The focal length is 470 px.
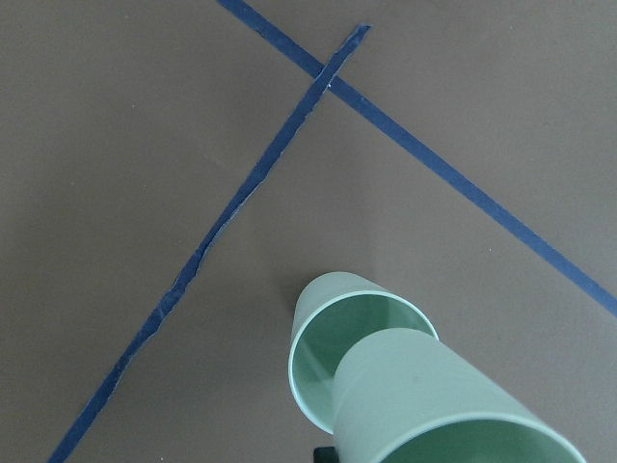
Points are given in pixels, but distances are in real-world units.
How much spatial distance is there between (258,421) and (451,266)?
0.169m

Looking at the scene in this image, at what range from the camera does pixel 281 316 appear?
0.315m

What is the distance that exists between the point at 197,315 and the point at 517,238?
22.4cm

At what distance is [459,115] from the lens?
31.4 cm

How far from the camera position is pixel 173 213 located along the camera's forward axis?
296mm

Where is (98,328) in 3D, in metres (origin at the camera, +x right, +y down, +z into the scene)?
(-0.159, 0.061, 0.297)

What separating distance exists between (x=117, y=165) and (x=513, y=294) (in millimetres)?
279

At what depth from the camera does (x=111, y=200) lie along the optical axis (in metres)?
0.290

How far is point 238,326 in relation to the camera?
12.23 inches

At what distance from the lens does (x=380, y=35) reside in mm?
299

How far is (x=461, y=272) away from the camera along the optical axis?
330mm

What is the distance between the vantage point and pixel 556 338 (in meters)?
0.350

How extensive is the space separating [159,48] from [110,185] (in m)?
0.088

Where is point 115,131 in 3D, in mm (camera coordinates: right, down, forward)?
(-143, -61, 286)

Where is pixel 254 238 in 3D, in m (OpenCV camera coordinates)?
(-0.062, 0.005, 0.305)

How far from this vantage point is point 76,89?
0.281m

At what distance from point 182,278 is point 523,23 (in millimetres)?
278

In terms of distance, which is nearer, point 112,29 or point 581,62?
point 112,29

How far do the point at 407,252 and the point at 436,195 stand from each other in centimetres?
4.3

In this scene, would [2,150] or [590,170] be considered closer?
[2,150]
